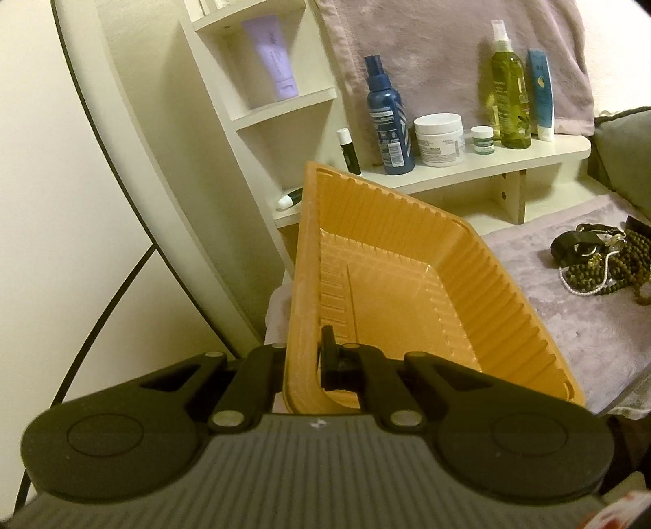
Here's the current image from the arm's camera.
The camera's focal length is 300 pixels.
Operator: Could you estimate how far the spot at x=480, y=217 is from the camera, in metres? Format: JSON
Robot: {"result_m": 0.392}
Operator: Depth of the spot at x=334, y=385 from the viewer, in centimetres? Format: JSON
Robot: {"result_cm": 9.6}
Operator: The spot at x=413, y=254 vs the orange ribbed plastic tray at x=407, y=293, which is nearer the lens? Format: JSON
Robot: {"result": "orange ribbed plastic tray at x=407, y=293"}
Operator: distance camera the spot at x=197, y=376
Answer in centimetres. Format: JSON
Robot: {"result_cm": 7.4}
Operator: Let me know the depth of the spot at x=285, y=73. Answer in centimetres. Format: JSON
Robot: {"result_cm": 28.7}
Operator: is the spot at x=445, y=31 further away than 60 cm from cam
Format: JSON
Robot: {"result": false}
